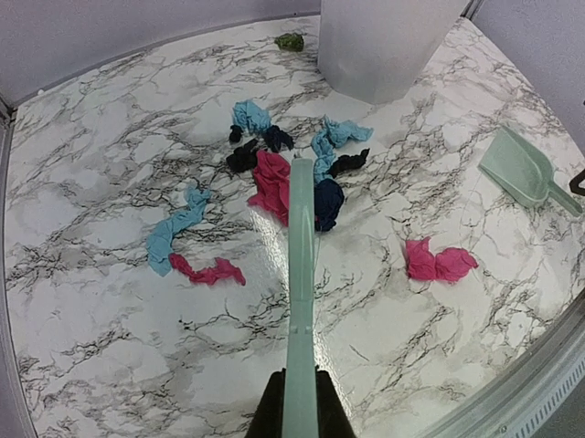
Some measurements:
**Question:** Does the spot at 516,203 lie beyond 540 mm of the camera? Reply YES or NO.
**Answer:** NO

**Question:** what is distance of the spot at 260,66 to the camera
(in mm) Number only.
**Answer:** 456

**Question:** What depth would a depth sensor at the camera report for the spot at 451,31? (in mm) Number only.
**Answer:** 595

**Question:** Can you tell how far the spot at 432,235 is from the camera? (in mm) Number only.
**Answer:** 370

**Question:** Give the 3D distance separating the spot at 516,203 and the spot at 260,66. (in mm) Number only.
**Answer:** 472

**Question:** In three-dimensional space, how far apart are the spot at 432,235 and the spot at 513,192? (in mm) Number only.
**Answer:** 178

